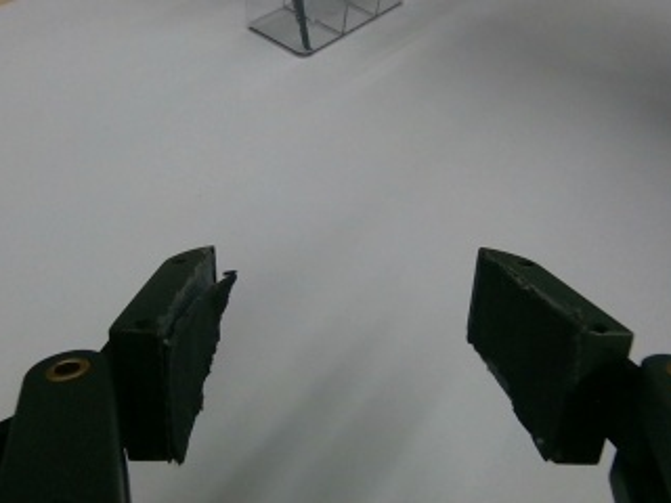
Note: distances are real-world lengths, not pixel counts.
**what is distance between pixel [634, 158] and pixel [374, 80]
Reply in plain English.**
The Euclidean distance from pixel [634, 158] to pixel [374, 80] measures 7in.

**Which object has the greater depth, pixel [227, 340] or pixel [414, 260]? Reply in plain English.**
Between pixel [227, 340] and pixel [414, 260], the greater distance from the camera belongs to pixel [414, 260].

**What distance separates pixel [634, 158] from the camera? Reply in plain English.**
The depth of pixel [634, 158] is 11in.

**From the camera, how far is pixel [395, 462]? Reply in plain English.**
The depth of pixel [395, 462] is 7in.

